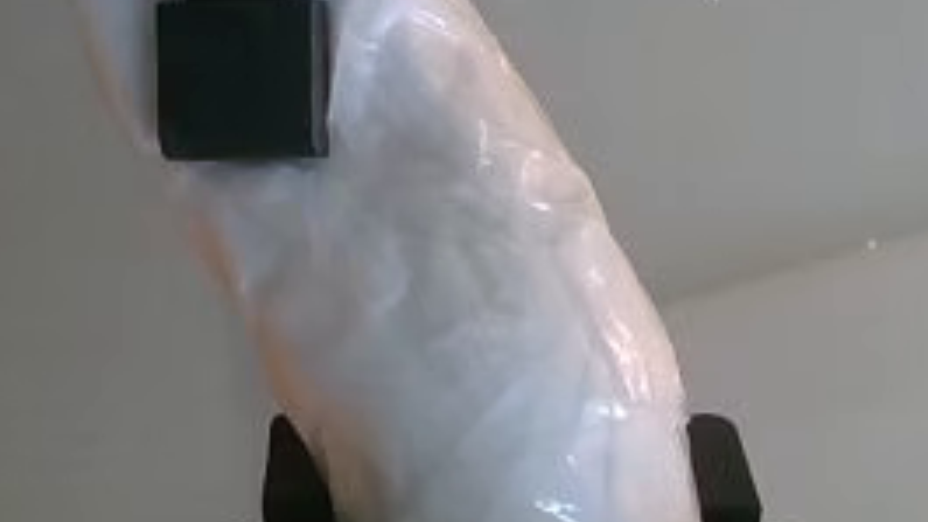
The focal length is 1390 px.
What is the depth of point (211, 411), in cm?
80.4
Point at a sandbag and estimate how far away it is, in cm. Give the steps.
Location: (418, 268)
Edges: (251, 338), (583, 172)
Size in pixels = √((583 - 251)² + (338 - 172)²) = 371 px
Real size ≈ 4.3 cm
Distance from the camera = focal length · real size / size in pixels = 1390 · 4.3 / 371 = 16.1 cm
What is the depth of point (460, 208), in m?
0.153
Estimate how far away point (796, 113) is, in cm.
87.9
